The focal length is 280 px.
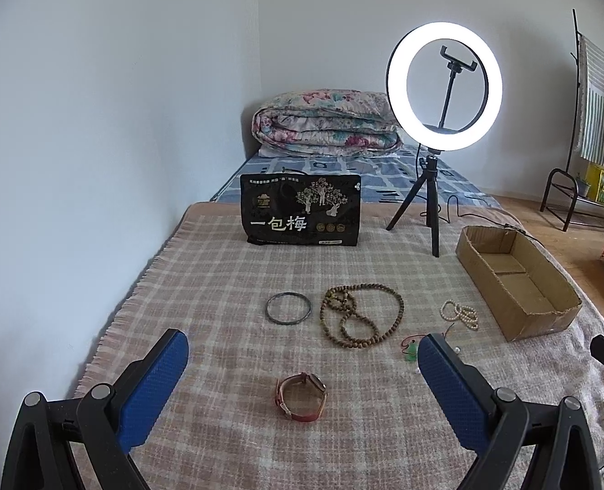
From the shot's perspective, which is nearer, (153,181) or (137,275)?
(137,275)

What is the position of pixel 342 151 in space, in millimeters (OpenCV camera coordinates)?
(191, -446, 1273)

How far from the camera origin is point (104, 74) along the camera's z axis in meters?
0.318

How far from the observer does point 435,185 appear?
52.0 centimetres

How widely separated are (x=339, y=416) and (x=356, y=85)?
1725mm

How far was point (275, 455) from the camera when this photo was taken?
0.226 m

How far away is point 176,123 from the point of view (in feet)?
1.999

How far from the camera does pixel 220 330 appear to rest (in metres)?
0.375

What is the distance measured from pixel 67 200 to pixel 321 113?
111.2cm

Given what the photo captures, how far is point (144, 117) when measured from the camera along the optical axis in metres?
0.470

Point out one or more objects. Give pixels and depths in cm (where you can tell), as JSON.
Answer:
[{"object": "black snack bag", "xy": [301, 209], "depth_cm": 54.5}, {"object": "red watch", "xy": [301, 397], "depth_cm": 28.9}, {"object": "long wooden bead necklace", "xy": [361, 315]}, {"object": "dark bangle", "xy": [289, 307]}, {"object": "green pendant", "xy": [411, 349], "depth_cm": 33.7}, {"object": "plaid blanket", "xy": [217, 285], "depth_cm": 46.0}]

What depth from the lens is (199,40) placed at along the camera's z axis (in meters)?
0.643

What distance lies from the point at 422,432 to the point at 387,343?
137 mm

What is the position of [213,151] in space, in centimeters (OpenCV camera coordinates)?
(-30.0, -32.2, 88.7)

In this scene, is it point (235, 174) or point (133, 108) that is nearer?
point (133, 108)

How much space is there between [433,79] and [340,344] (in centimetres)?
180.8

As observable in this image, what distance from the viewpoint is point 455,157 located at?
1.695 metres

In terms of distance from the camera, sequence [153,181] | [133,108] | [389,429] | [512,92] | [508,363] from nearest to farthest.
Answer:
1. [389,429]
2. [508,363]
3. [133,108]
4. [153,181]
5. [512,92]
